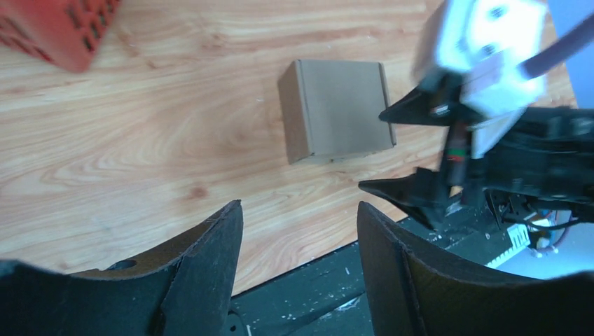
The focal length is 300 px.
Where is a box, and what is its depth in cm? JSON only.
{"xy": [333, 91], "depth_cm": 32.3}
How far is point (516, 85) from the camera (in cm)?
11.3
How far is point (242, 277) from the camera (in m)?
0.33
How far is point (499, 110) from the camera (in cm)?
12.8
